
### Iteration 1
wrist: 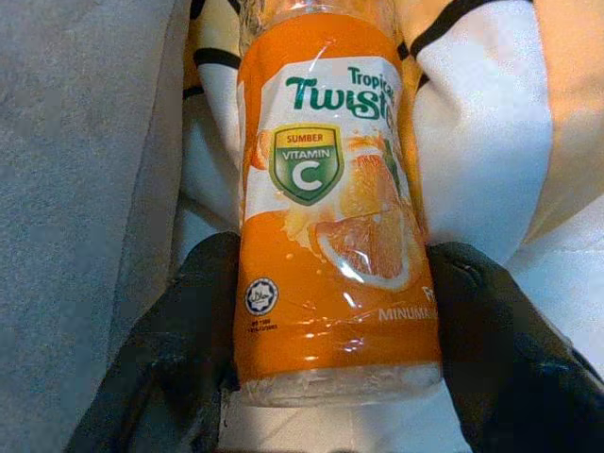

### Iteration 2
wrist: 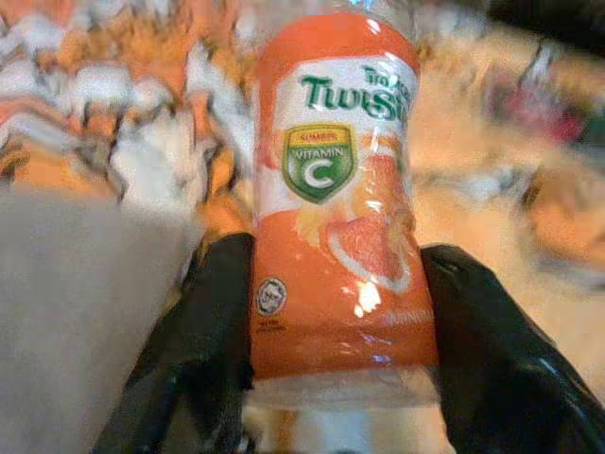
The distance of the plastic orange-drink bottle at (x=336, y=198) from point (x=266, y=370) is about 0.037 m.
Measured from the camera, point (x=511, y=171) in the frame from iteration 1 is 0.089 m away.
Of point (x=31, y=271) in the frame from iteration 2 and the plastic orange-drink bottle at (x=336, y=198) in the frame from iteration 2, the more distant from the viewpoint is point (x=31, y=271) in the frame from iteration 2.
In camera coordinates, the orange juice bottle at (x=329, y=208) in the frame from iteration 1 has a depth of 0.082 m.
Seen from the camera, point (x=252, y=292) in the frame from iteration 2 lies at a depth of 0.079 m.
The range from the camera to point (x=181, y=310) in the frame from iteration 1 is 0.068 m.
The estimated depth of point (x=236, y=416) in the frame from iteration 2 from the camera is 0.072 m.
